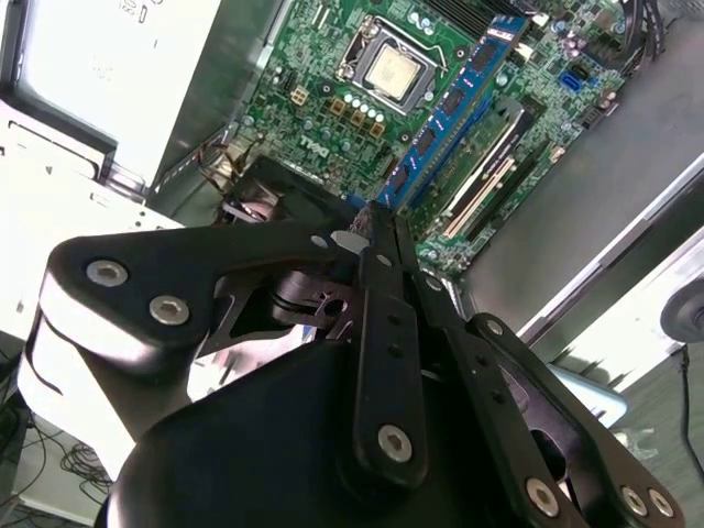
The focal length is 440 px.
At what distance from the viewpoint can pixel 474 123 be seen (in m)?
0.34

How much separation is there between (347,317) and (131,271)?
0.05 meters

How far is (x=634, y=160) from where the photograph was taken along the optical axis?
0.929ft

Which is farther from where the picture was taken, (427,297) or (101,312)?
(427,297)

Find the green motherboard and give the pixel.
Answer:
(318, 77)

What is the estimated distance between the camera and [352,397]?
71mm

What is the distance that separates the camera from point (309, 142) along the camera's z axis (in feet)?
1.21

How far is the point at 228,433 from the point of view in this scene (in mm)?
62

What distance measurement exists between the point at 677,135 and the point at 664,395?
1.78 meters

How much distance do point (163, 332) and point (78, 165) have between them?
203mm

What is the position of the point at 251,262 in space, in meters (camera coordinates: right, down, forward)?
(-0.021, 0.000, 0.094)

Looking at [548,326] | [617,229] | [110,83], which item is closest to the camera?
[110,83]

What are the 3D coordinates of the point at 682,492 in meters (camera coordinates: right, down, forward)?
(1.465, 1.019, 1.905)

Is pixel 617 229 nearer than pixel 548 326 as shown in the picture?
Yes

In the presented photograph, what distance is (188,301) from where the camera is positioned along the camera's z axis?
0.251 ft

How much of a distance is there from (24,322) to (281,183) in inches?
16.06

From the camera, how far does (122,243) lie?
0.265ft

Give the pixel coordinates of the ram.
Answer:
(451,98)

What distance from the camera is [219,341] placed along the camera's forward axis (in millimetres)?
95
